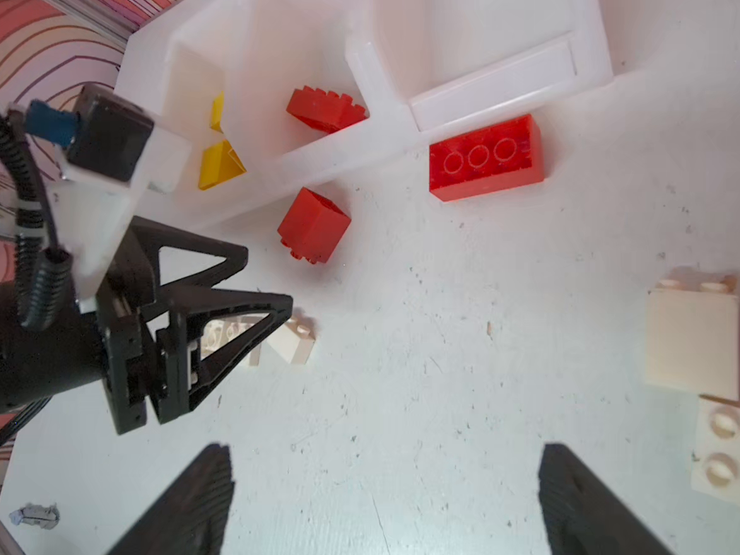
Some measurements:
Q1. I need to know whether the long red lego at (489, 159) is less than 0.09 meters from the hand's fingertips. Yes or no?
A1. No

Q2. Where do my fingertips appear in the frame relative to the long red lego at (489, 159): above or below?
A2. Below

